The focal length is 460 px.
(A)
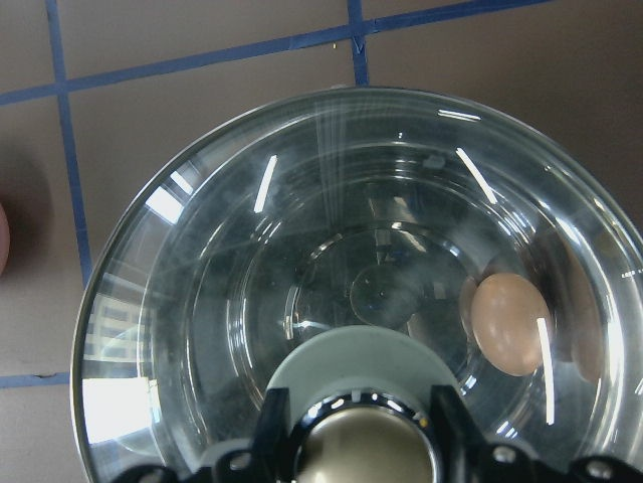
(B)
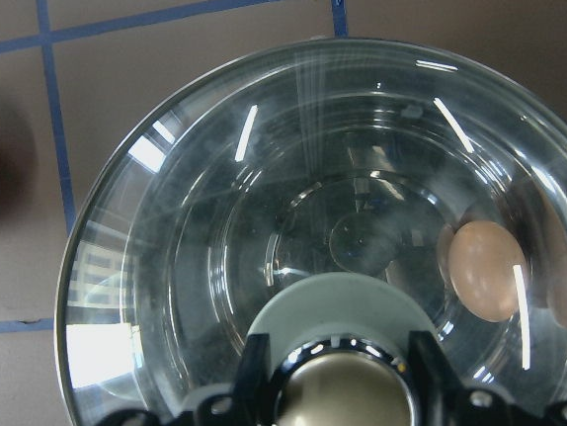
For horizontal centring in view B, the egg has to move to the left.
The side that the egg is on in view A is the right.
